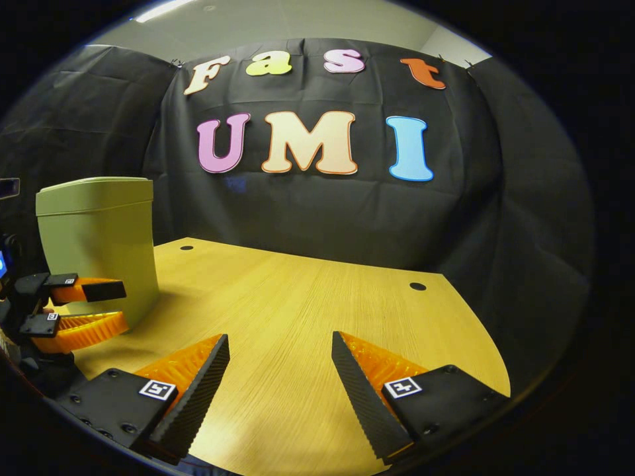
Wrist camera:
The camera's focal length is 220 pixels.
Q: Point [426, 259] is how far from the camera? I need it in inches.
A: It's 27.2 in away.
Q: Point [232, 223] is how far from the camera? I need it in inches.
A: It's 31.9 in away.
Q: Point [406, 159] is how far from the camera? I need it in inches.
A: It's 25.7 in away.
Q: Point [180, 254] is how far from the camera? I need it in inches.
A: It's 24.1 in away.
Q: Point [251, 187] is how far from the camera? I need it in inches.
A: It's 30.3 in away.
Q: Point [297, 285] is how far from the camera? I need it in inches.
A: It's 19.1 in away.
